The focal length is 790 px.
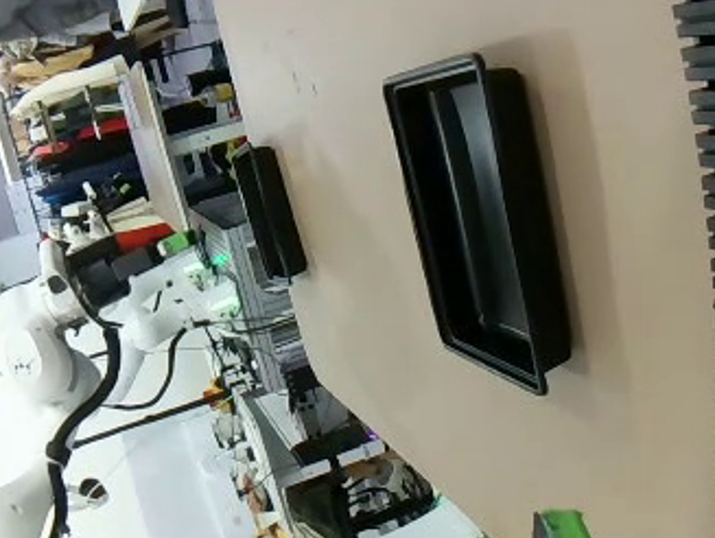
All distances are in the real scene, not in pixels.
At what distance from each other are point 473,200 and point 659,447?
0.655ft

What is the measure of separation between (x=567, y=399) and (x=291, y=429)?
291.4 centimetres

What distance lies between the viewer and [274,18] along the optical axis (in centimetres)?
81.2

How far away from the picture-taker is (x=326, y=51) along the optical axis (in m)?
0.691

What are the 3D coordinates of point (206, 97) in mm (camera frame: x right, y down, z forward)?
(-636, -735, 3284)

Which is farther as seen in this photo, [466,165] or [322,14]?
[322,14]

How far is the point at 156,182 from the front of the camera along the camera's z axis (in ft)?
9.056

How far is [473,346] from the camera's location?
0.519 meters

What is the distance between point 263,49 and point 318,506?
7.966 ft

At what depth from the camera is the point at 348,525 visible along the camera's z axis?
3.071m

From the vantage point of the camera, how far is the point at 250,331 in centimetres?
260.8

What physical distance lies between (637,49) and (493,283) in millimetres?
221

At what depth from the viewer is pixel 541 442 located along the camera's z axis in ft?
1.699

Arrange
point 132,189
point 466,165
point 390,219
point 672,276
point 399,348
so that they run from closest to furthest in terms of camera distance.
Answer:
point 672,276, point 466,165, point 390,219, point 399,348, point 132,189

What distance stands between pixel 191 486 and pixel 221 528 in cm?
20.4

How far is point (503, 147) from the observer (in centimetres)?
40.4

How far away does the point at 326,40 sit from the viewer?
681 mm

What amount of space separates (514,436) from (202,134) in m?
2.096

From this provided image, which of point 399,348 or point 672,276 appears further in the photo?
point 399,348

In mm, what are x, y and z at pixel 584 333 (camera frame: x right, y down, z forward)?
(126, 34, 426)

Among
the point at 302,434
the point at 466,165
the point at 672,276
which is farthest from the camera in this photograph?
the point at 302,434

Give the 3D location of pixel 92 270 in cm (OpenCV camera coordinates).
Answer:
(-36.0, -0.2, 104.2)

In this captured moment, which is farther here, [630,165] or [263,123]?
[263,123]
